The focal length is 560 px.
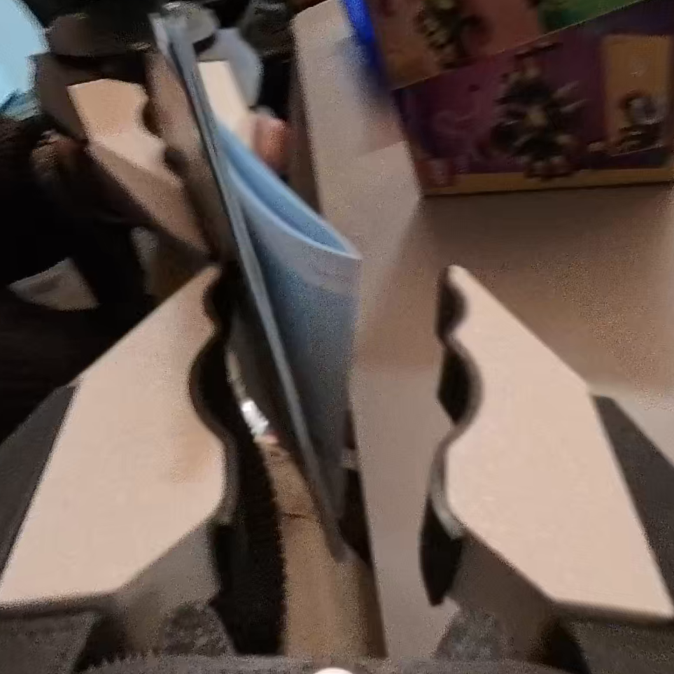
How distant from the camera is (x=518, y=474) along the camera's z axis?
7.8 cm

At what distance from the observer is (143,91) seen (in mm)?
218

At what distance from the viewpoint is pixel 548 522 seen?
72mm

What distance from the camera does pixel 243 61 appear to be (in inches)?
9.26

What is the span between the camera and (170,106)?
158 millimetres

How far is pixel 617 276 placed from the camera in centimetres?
25.8

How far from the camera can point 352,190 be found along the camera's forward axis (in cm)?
38.1

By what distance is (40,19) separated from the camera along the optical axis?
0.905 meters
